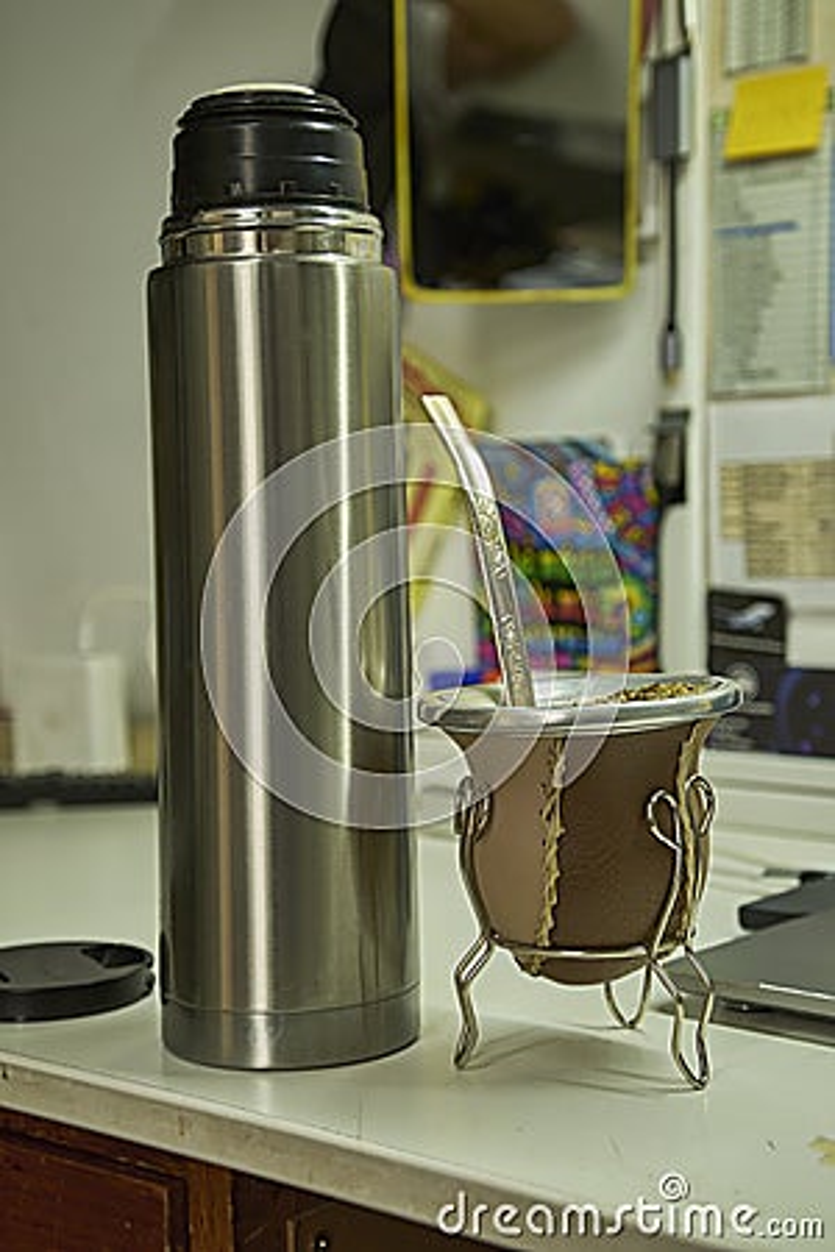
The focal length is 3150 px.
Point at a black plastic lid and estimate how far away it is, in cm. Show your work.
Pixel: (265, 151)
Edges: (176, 154), (360, 148)
Size in the image = sqrt((360 - 176)^2 + (154 - 148)^2) = 184 px
Physical size: about 5.8 cm
Distance = focal length * physical size / size in the image = 3150 * 5.8 / 184 = 99.3 cm
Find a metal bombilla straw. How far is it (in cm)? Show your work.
Pixel: (488, 552)
Edges: (446, 396), (530, 705)
Size in the image = sqrt((530 - 446)^2 + (705 - 396)^2) = 320 px
Physical size: about 10.1 cm
Distance = focal length * physical size / size in the image = 3150 * 10.1 / 320 = 99.4 cm
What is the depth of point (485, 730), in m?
0.981
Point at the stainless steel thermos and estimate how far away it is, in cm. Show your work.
Pixel: (282, 596)
Edges: (265, 87), (290, 1064)
Size in the image = sqrt((290 - 265)^2 + (1064 - 87)^2) = 977 px
Physical size: about 31.1 cm
Distance = focal length * physical size / size in the image = 3150 * 31.1 / 977 = 100.3 cm
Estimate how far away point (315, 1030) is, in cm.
100.5
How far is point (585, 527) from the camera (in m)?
1.486
